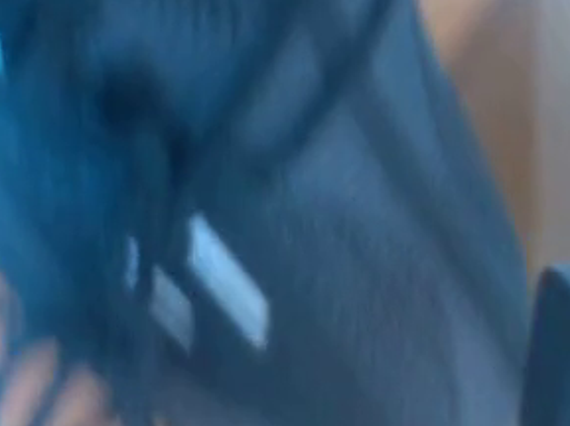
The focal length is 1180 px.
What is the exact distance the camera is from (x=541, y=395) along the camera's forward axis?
4.55 inches

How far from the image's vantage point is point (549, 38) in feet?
1.41

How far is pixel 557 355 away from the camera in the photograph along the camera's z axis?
10.7cm

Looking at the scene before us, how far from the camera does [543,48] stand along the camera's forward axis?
1.422ft

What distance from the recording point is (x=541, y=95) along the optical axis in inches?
17.31
